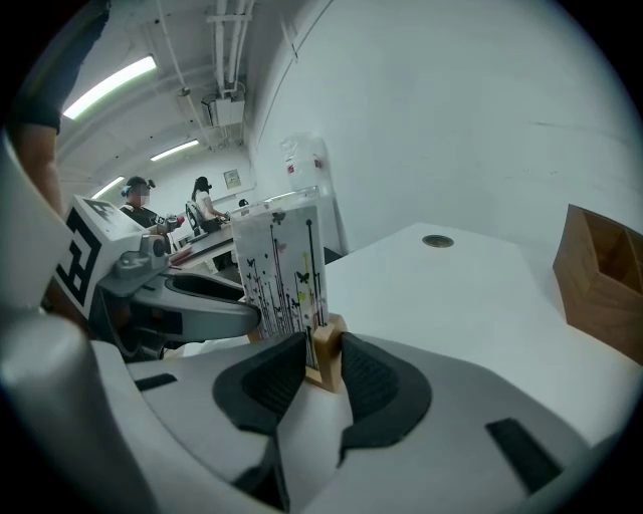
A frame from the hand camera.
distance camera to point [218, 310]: 94 millimeters.
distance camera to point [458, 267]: 198 millimeters.
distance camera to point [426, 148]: 434 millimeters.
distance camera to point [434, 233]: 322 millimeters.
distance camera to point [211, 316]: 90 millimeters.
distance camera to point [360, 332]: 154 millimeters.
